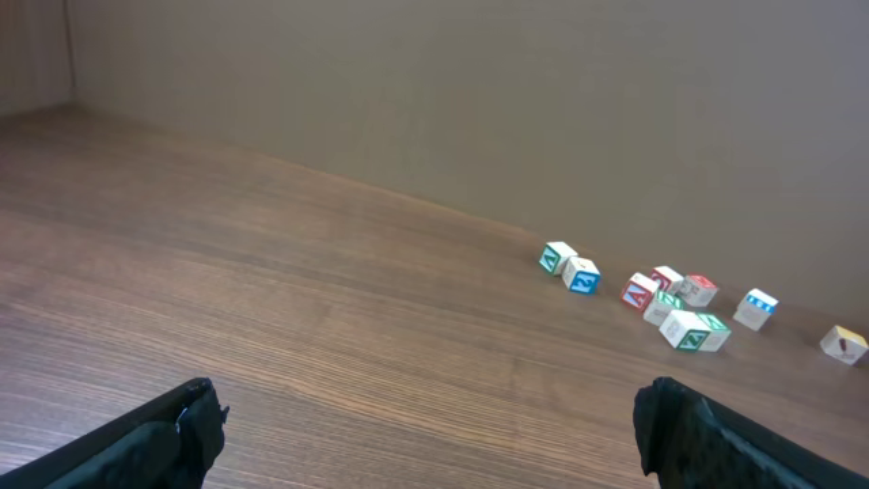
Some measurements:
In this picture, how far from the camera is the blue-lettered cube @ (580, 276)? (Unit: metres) Somewhere near 0.509m.
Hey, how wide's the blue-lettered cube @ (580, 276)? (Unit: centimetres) roughly 4.1cm
